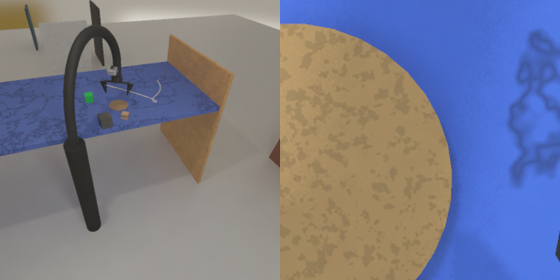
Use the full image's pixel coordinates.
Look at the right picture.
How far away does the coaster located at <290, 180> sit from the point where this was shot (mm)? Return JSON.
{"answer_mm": 201}
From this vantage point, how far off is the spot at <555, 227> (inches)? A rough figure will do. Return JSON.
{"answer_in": 9}
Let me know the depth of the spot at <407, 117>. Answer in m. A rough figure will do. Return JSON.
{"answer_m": 0.20}
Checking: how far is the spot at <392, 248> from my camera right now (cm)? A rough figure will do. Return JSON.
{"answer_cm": 21}
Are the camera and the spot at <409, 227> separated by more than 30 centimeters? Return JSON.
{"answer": false}
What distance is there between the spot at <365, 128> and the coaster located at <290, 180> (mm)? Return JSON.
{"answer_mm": 29}
